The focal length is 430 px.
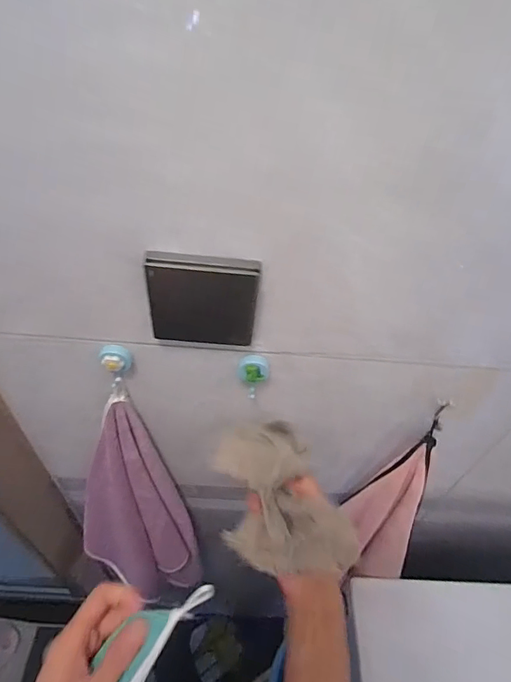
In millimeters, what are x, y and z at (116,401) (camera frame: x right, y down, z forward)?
(-141, 62, 438)

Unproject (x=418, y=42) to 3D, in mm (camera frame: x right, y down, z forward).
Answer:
(83, -153, 221)

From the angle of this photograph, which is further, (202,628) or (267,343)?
(202,628)

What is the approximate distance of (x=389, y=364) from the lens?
1.346ft

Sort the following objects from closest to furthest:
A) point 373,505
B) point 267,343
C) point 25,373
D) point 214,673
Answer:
point 267,343 → point 25,373 → point 373,505 → point 214,673

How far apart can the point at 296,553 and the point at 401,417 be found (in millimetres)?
201

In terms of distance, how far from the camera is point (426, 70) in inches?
9.01

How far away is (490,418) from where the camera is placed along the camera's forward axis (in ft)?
1.517

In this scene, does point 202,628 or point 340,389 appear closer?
point 340,389

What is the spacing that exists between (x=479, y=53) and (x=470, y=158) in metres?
0.058

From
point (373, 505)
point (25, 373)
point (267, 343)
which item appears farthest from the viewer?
point (373, 505)

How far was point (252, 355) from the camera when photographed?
1.300 ft

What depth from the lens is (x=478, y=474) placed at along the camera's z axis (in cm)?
92.6

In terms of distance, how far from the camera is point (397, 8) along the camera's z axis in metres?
0.212

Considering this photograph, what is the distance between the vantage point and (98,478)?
0.528 m

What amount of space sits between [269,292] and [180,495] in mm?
384

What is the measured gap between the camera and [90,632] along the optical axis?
1.124 feet

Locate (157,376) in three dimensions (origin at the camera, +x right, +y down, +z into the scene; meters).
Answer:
(-0.097, 0.036, 0.431)

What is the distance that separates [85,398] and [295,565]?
0.266 meters

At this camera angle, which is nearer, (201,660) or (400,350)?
(400,350)

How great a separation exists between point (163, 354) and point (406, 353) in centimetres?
22.6

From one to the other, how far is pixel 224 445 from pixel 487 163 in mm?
331

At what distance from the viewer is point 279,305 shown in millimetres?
353
